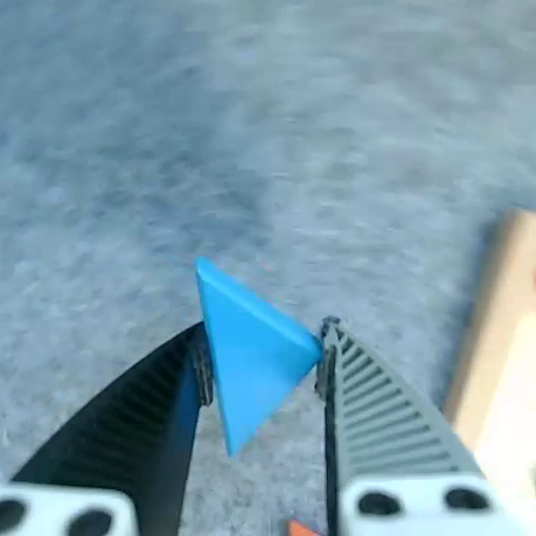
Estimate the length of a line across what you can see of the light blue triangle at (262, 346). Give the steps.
Actual size ≈ 2.4 cm
Endpoints: (212, 356), (314, 337)
Apparent size = √((314 - 212)² + (356 - 337)²) = 104 px
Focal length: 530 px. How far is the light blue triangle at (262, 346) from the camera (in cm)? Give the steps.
Distance = focal length · actual size / apparent size = 530 · 2.4 / 104 = 12.2 cm
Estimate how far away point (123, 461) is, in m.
0.085
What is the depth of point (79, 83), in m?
0.137
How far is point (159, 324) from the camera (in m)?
0.155
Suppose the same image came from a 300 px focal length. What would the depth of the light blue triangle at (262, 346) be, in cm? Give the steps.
Distance = focal length · actual size / apparent size = 300 · 2.4 / 104 = 6.9 cm
